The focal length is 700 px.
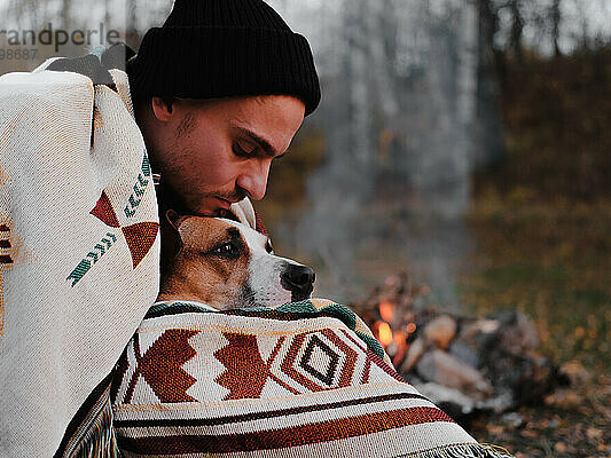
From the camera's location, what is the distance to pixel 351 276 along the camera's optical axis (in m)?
7.33

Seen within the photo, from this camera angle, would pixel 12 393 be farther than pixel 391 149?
No

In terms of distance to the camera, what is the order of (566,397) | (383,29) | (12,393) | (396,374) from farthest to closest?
1. (383,29)
2. (566,397)
3. (396,374)
4. (12,393)

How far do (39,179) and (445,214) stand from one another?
25.1 feet

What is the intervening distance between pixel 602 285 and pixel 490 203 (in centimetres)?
247

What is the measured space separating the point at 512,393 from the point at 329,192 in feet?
19.5

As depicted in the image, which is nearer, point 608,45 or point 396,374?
point 396,374

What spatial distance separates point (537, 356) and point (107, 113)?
8.41 feet

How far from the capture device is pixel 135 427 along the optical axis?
1.28 meters

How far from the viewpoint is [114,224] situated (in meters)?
1.34

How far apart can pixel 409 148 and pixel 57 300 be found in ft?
25.6

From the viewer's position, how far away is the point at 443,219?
8576mm

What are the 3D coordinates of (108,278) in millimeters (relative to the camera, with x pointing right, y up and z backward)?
(-365, -92, -1287)

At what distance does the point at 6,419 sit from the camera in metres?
1.15

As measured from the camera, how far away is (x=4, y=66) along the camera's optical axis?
8.25 ft

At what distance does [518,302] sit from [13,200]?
5402 mm

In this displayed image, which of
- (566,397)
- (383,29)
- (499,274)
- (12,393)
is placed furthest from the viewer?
(383,29)

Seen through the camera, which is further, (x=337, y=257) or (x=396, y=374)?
(x=337, y=257)

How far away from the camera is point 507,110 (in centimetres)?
940

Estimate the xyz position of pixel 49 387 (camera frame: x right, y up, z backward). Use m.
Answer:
(-0.43, -0.27, -1.16)

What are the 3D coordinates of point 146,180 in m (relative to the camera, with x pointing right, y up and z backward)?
(-0.32, 0.10, -1.42)

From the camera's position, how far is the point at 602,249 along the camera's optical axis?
776 cm

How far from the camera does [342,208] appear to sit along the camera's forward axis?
8.83 meters
